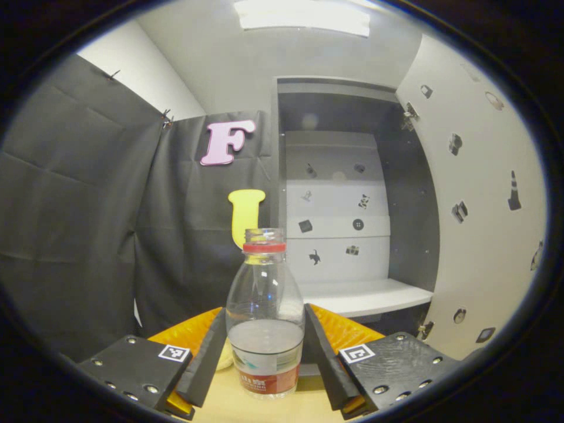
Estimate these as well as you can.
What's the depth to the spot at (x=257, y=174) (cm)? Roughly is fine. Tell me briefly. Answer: Looks like 86cm.
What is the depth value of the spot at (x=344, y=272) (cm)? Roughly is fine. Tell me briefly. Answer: Estimated at 58cm.
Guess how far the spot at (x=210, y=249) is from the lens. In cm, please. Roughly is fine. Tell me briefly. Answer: Roughly 75cm.
